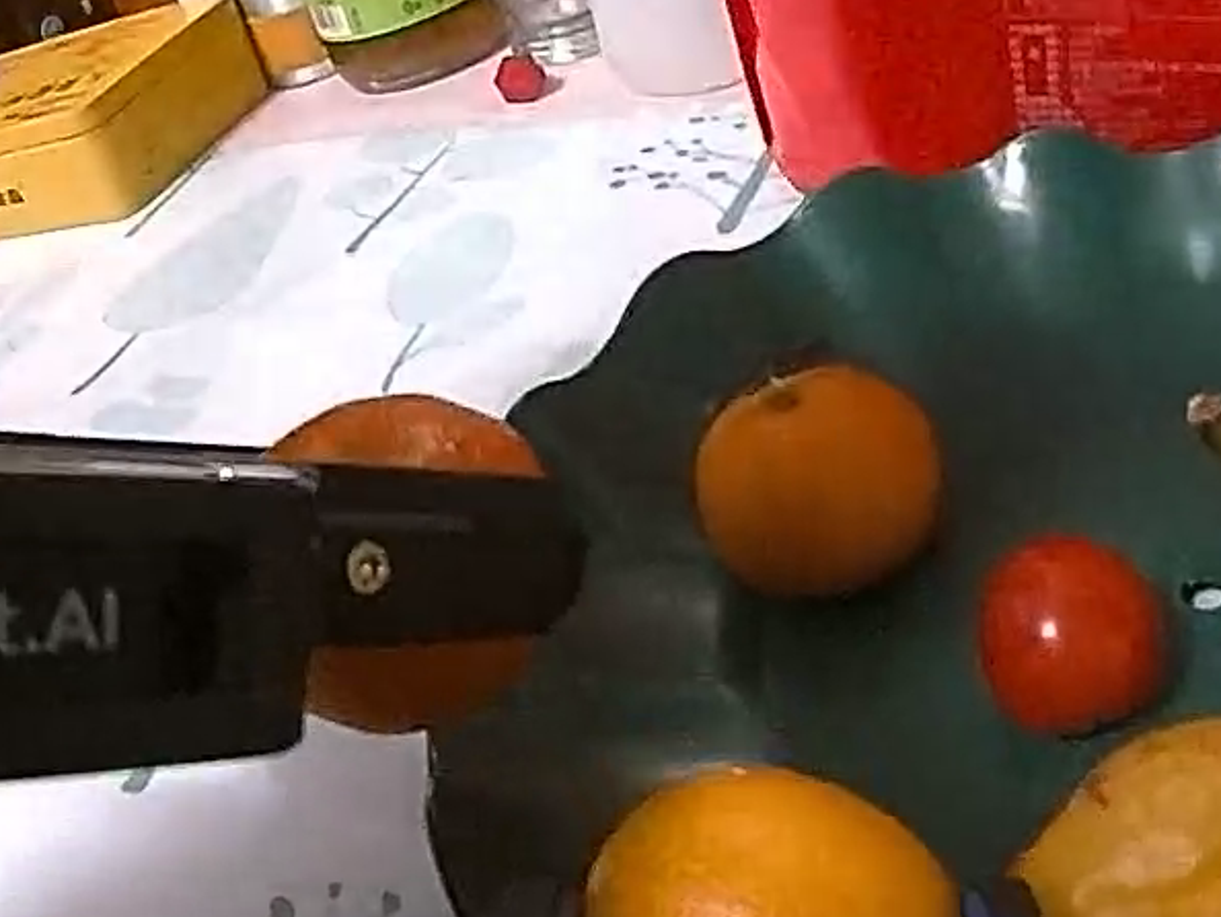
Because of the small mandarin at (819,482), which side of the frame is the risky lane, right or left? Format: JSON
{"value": "right"}

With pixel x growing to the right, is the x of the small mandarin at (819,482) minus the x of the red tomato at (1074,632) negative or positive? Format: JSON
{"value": "negative"}

